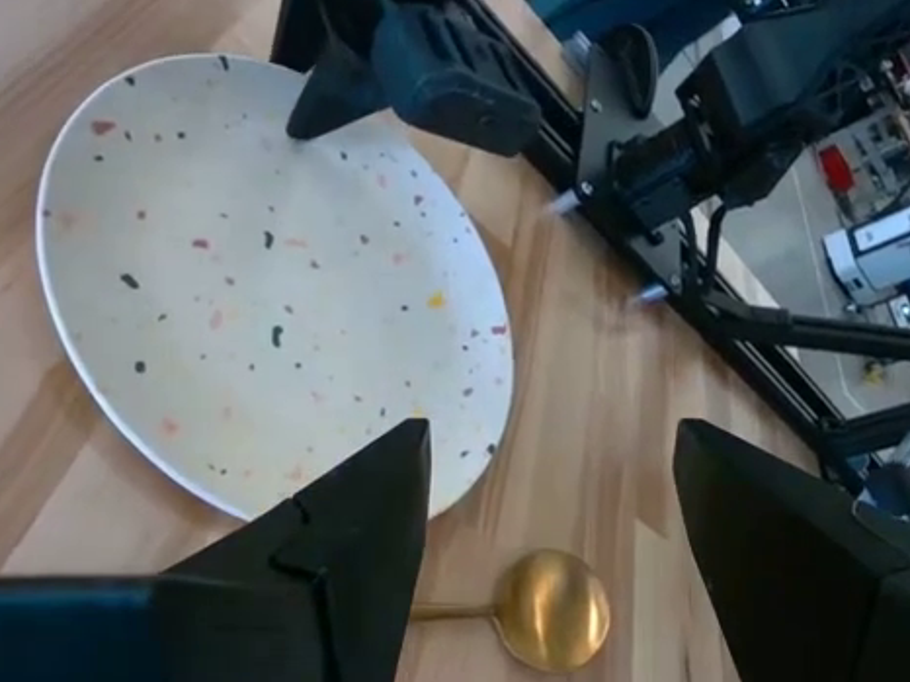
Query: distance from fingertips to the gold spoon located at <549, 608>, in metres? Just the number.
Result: 0.188
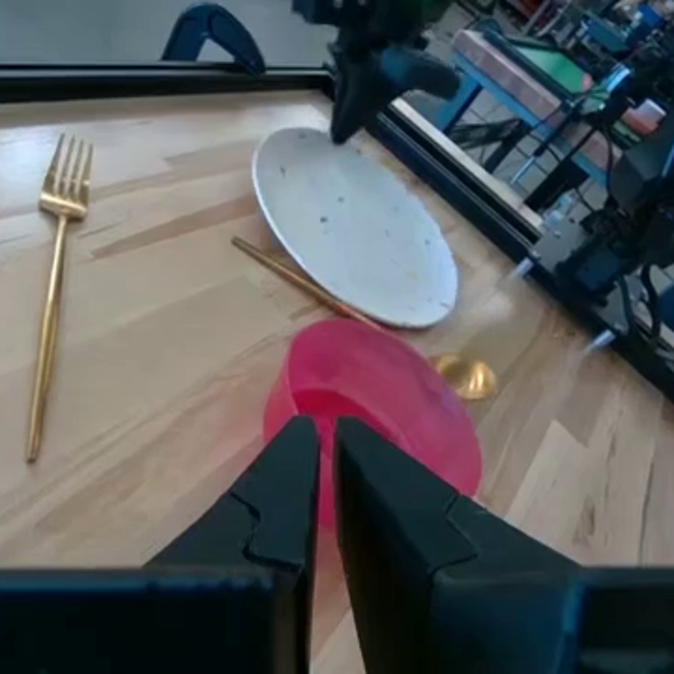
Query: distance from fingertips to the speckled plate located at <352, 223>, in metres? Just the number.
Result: 0.442
